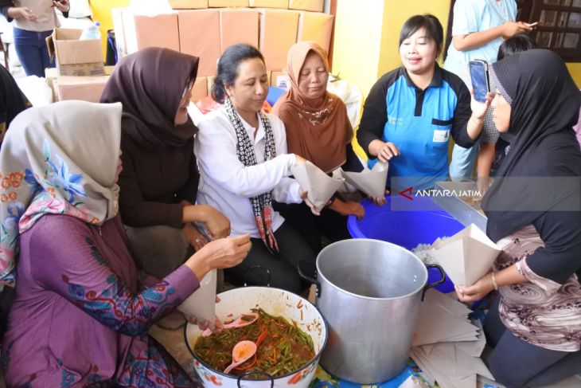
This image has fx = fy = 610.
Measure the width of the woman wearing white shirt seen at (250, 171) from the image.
0.37 m
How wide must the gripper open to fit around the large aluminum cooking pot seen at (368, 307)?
0.30 m
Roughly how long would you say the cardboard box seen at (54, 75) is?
0.37 m
